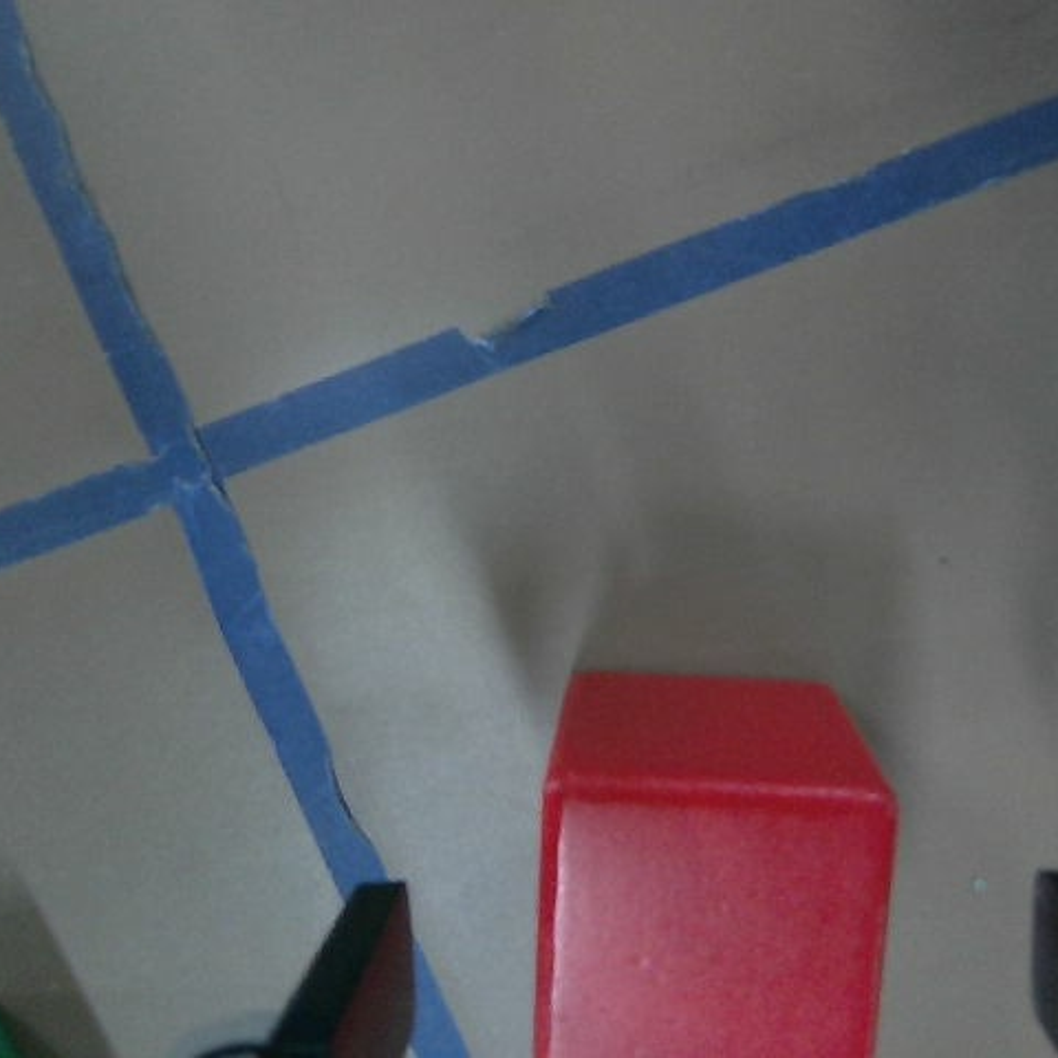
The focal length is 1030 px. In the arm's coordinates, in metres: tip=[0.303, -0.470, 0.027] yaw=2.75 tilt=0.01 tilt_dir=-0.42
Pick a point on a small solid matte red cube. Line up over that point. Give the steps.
Small solid matte red cube: pixel (719, 810)
Spot straight below the gripper: (714, 898)
Offset right in the picture: about 0.001 m
Offset up in the picture: about 0.021 m
Picture right, in the arm's axes = (cos(yaw), sin(yaw)) = (cos(2.75), sin(2.75)) = (-0.924, 0.382)
Picture up, in the arm's axes = (-sin(yaw), cos(yaw)) = (-0.382, -0.924)
Move = offset right * picture right + offset up * picture up = 0.001 * (-0.924, 0.382) + 0.021 * (-0.382, -0.924) = (-0.009, -0.019) m
Target = tip + move = (0.303, -0.470) + (-0.009, -0.019) = (0.294, -0.489) m
Length of the move = sqrt((-0.009)^2 + (-0.019)^2) = 0.021 m
Already lined up (within 0.02 m)? 0.021 >= 0.02, so no
